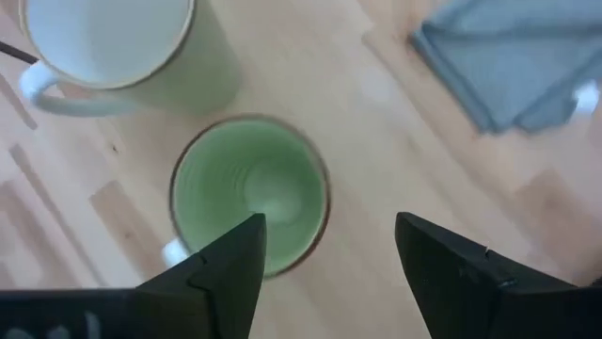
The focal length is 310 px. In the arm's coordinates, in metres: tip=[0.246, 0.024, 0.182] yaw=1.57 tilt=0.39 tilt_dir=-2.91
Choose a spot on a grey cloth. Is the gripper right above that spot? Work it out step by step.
Grey cloth: pixel (511, 51)
Spot straight below the gripper: (331, 209)
Offset right in the picture ≈ 0.166 m
Offset up in the picture ≈ 0.135 m
Picture right, in the arm's axes = (cos(yaw), sin(yaw)) = (cos(1.57), sin(1.57)) = (0.001, 1.000)
Picture up, in the arm's axes = (-sin(yaw), cos(yaw)) = (-1.000, 0.001)
Move = offset right * picture right + offset up * picture up = 0.166 * (0.001, 1.000) + 0.135 * (-1.000, 0.001) = (-0.135, 0.166) m
Goal = tip + move = (0.246, 0.024) + (-0.135, 0.166) = (0.111, 0.190) m
Length of the move = sqrt((-0.135)^2 + 0.166^2) = 0.214 m
Lined up (within 0.02 m)? 0.214 >= 0.02, so no
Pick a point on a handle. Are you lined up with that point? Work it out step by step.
Handle: pixel (39, 78)
Spot straight below the gripper: (331, 209)
Offset right in the picture ≈ -0.167 m
Offset up in the picture ≈ 0.073 m
Picture right, in the arm's axes = (cos(yaw), sin(yaw)) = (cos(1.57), sin(1.57)) = (0.001, 1.000)
Picture up, in the arm's axes = (-sin(yaw), cos(yaw)) = (-1.000, 0.001)
Move = offset right * picture right + offset up * picture up = -0.167 * (0.001, 1.000) + 0.073 * (-1.000, 0.001) = (-0.073, -0.167) m
Goal = tip + move = (0.246, 0.024) + (-0.073, -0.167) = (0.173, -0.143) m
Length of the move = sqrt((-0.073)^2 + (-0.167)^2) = 0.182 m
Lined up (within 0.02 m)? 0.182 >= 0.02, so no
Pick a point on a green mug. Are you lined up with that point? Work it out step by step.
Green mug: pixel (249, 170)
Spot straight below the gripper: (331, 209)
Offset right in the picture ≈ -0.067 m
Offset up in the picture ≈ 0.023 m
Picture right, in the arm's axes = (cos(yaw), sin(yaw)) = (cos(1.57), sin(1.57)) = (0.001, 1.000)
Picture up, in the arm's axes = (-sin(yaw), cos(yaw)) = (-1.000, 0.001)
Move = offset right * picture right + offset up * picture up = -0.067 * (0.001, 1.000) + 0.023 * (-1.000, 0.001) = (-0.023, -0.067) m
Goal = tip + move = (0.246, 0.024) + (-0.023, -0.067) = (0.223, -0.043) m
Length of the move = sqrt((-0.023)^2 + (-0.067)^2) = 0.071 m
Lined up (within 0.02 m)? 0.071 >= 0.02, so no
